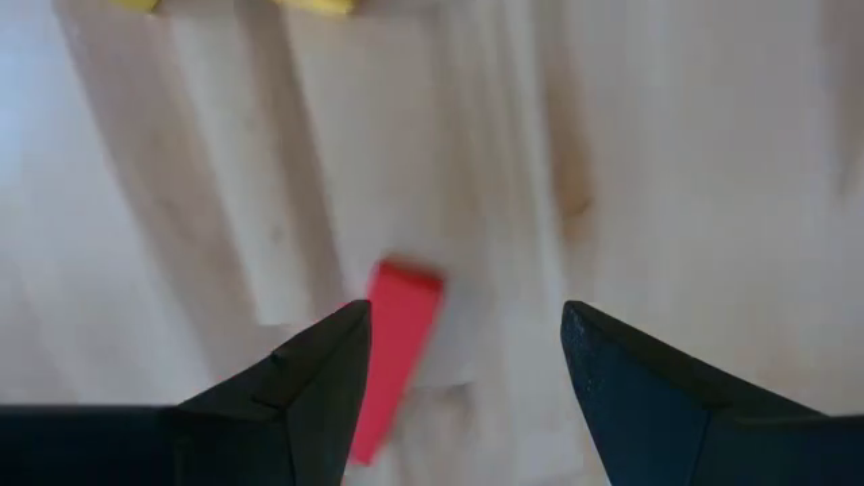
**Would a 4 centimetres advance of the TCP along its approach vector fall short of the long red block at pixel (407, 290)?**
Yep.

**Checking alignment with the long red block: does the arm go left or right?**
Left.

